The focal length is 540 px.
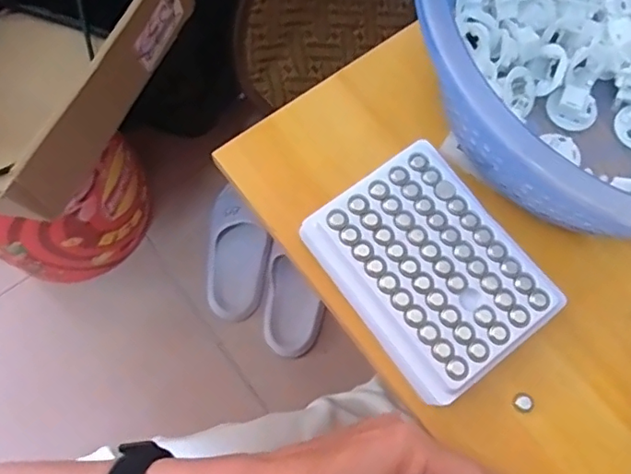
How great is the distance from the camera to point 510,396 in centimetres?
31.5

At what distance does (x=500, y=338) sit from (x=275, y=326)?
1.761 feet

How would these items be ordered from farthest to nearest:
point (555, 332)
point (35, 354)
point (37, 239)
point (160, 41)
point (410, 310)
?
point (35, 354)
point (37, 239)
point (160, 41)
point (555, 332)
point (410, 310)

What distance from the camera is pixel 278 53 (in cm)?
77.4

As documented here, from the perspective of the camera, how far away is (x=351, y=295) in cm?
30.6

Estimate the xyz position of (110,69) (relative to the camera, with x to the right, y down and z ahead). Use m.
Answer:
(-0.176, -0.143, 0.465)

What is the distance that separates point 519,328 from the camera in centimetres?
29.8

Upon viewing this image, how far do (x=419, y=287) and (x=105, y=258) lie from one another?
61.5 centimetres

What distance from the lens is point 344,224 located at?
311mm

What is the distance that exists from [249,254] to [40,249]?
0.278 metres

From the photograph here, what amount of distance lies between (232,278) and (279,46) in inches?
13.45

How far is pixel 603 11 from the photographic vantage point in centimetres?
37.4

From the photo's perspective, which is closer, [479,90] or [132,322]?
[479,90]

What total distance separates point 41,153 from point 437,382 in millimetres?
346

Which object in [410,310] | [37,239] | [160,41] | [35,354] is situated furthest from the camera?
[35,354]

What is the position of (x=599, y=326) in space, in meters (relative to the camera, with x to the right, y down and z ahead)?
(0.172, 0.055, 0.330)

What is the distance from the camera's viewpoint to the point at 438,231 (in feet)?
1.027

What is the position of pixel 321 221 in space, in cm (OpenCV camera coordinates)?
(0.4, -0.9, 31.3)

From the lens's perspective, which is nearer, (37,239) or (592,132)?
(592,132)

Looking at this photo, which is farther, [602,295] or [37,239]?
[37,239]

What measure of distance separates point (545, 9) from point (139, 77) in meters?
0.358

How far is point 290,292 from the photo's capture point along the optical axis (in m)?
0.808

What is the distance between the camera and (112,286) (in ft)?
2.831
